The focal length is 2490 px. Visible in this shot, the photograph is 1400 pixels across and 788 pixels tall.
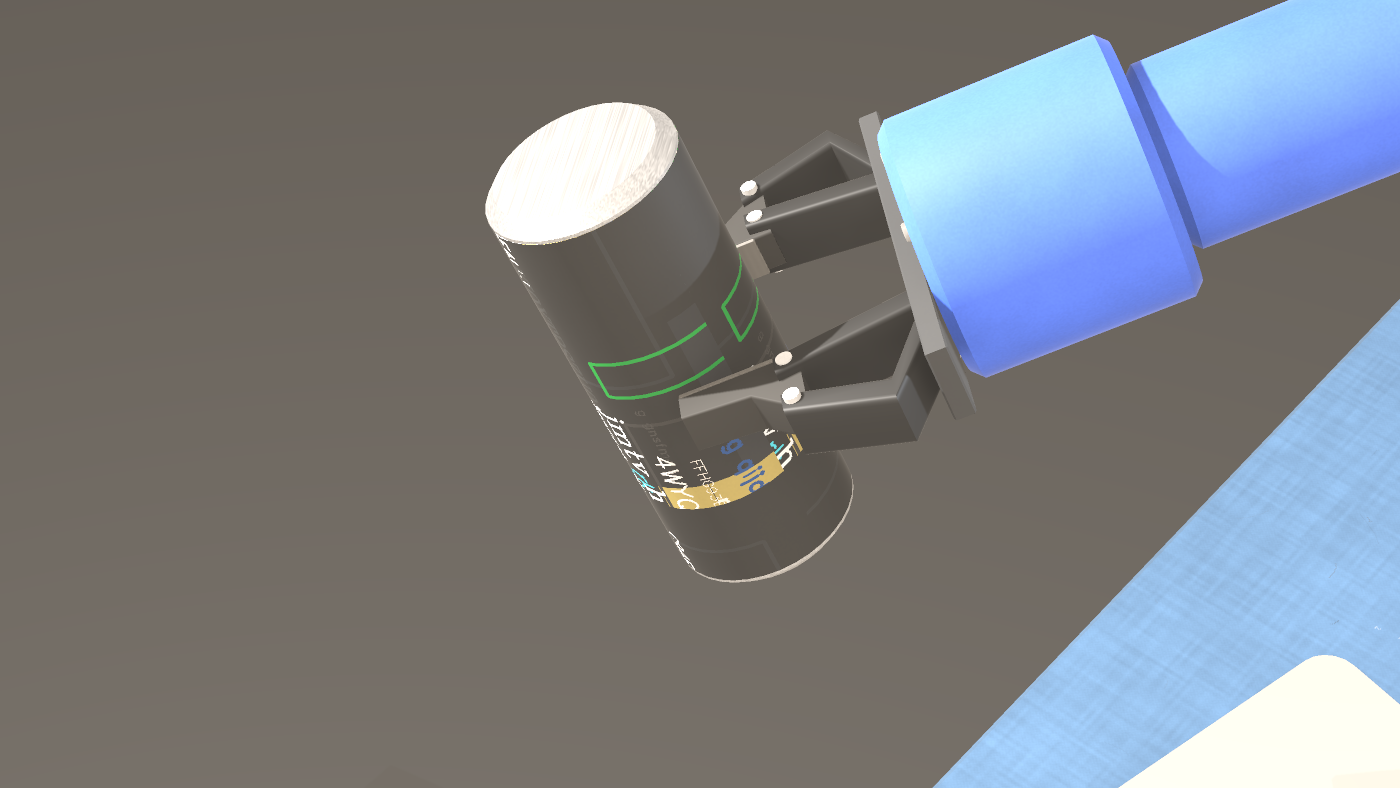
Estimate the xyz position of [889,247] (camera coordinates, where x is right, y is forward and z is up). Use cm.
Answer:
(15.9, 208.9, 12.3)

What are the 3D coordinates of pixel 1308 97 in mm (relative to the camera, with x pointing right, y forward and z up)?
(149, 613, 73)

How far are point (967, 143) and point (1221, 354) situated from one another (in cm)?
141.4

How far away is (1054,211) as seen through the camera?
2.012 feet

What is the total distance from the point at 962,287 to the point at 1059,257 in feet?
0.082

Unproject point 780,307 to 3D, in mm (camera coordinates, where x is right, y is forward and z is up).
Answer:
(66, 2042, 71)

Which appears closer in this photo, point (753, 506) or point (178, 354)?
point (753, 506)

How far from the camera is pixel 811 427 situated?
2.027 ft

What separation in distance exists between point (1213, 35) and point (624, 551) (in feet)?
4.155

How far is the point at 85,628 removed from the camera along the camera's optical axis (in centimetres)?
182.9

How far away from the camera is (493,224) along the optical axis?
2.054 feet

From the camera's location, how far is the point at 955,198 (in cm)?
61.8

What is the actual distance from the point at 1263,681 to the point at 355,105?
1494mm

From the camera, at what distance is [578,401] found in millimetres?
1975

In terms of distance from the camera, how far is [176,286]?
2079 mm

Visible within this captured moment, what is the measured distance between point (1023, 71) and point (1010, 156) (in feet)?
0.097

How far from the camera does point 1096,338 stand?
2.008 m

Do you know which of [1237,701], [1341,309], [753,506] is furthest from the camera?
[1341,309]

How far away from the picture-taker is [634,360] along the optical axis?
63.5cm

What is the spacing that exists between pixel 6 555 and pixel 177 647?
16.9 cm

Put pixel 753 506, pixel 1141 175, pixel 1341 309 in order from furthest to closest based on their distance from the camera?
pixel 1341 309 > pixel 753 506 > pixel 1141 175

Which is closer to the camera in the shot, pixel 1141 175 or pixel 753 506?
pixel 1141 175

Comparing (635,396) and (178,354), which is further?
(178,354)
